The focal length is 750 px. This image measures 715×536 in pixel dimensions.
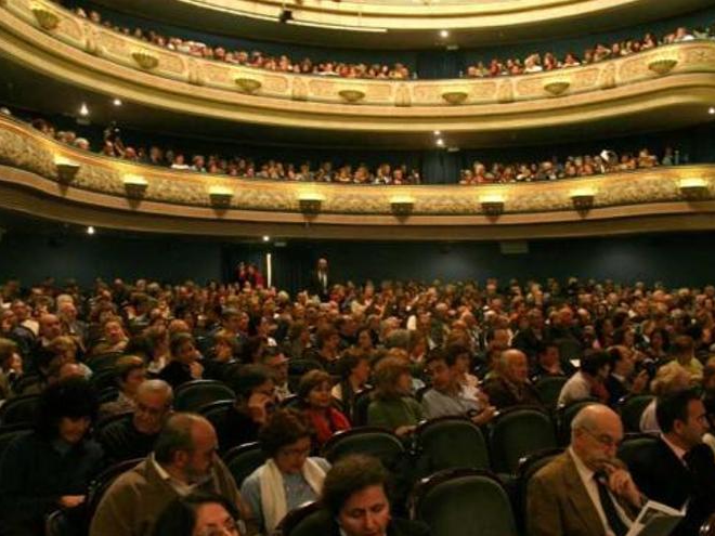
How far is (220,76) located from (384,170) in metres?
5.45

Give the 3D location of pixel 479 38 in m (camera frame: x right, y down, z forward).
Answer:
(3.67, -6.91, 22.45)

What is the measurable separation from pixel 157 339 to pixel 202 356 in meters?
1.00

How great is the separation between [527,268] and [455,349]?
17527 mm

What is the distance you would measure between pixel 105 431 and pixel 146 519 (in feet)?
4.39

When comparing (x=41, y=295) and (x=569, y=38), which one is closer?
(x=41, y=295)

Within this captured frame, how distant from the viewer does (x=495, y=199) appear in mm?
20751

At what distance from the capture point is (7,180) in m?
11.6

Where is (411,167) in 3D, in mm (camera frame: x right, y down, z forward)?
(1683, -3152, 23487)

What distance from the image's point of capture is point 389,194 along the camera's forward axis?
21.1 metres

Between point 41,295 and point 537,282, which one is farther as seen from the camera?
point 537,282

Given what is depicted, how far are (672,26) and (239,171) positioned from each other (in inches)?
483

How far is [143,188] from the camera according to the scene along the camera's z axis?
17.3m

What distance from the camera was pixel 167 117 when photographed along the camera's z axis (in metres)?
19.2

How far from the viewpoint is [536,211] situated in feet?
66.1

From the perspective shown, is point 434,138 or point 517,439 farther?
point 434,138

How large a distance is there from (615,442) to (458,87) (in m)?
18.9

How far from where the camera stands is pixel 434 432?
4487 millimetres

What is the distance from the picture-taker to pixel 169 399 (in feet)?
13.0

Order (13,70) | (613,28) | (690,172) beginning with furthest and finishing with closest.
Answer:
1. (613,28)
2. (690,172)
3. (13,70)

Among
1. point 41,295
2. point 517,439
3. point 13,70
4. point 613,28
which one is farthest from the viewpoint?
point 613,28

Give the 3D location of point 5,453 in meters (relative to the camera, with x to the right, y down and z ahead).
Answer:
(-1.63, 0.86, 3.61)

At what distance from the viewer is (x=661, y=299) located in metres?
12.4
